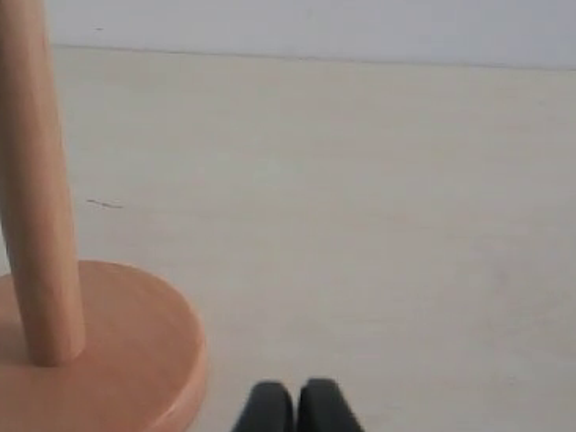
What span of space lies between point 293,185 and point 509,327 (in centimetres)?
17.1

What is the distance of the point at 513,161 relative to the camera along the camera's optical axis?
534 mm

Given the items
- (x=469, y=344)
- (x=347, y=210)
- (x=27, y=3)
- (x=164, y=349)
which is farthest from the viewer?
(x=347, y=210)

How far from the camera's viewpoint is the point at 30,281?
1.021ft

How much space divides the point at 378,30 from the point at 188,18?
0.526 ft

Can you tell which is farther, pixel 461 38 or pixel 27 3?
pixel 461 38

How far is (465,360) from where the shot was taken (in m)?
0.373

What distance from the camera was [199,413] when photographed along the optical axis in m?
0.343

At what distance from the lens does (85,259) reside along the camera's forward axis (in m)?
0.432

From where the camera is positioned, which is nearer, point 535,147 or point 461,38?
point 535,147

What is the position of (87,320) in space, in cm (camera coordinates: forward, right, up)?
(36.2, -9.3, -4.9)

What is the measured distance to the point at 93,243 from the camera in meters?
0.445

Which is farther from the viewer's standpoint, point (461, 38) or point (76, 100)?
point (461, 38)

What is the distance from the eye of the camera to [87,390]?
328 mm

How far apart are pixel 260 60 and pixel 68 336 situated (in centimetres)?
38.7

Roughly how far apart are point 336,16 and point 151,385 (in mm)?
409

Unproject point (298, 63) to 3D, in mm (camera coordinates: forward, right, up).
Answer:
(663, 9, 129)

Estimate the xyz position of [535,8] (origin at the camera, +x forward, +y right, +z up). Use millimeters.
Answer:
(632, 201, 168)

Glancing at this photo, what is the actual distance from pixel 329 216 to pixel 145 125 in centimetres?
17.1

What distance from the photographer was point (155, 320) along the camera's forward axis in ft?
1.191

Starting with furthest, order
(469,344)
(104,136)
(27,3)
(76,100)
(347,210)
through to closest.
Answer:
(76,100) → (104,136) → (347,210) → (469,344) → (27,3)

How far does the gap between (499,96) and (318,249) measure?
260 mm

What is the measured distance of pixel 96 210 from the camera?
47.2 cm
